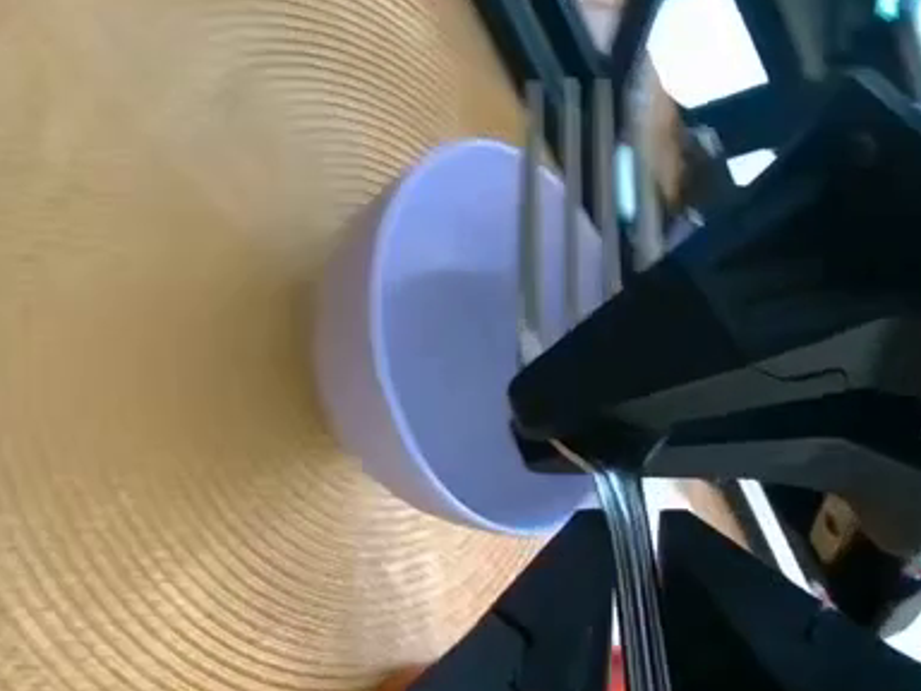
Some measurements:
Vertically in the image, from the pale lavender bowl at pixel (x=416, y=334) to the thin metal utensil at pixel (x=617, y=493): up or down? down
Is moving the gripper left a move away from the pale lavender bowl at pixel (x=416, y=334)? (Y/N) N.
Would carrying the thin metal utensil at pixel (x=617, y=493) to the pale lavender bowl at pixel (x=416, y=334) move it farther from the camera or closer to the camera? farther
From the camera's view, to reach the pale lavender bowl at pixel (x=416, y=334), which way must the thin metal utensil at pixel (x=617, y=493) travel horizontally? left
